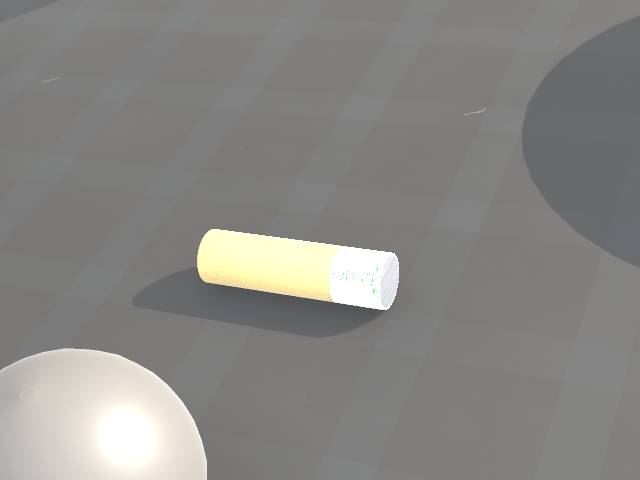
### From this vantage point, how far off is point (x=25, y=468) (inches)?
9.3in

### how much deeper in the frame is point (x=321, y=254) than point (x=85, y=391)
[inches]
3.7in

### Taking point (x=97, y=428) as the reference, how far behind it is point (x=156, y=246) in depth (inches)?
5.8in

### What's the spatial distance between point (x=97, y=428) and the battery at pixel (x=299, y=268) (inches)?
4.5in

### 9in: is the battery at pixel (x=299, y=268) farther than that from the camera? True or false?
true

